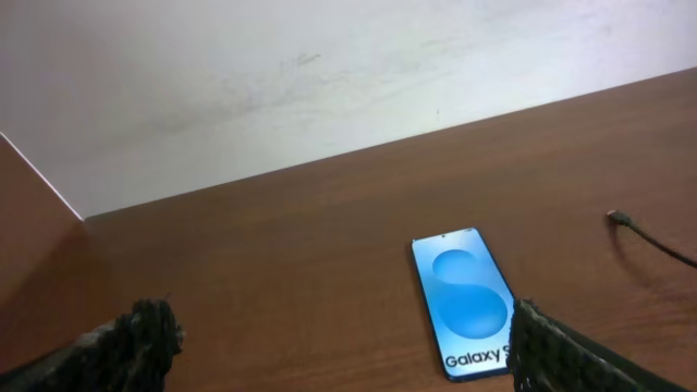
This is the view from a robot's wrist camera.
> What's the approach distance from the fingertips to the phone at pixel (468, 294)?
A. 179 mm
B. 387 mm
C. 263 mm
A
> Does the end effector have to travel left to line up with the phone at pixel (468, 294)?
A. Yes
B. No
B
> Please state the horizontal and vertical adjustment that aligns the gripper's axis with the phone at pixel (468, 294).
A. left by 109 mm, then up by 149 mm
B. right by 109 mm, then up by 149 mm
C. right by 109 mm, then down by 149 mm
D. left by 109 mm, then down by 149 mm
C
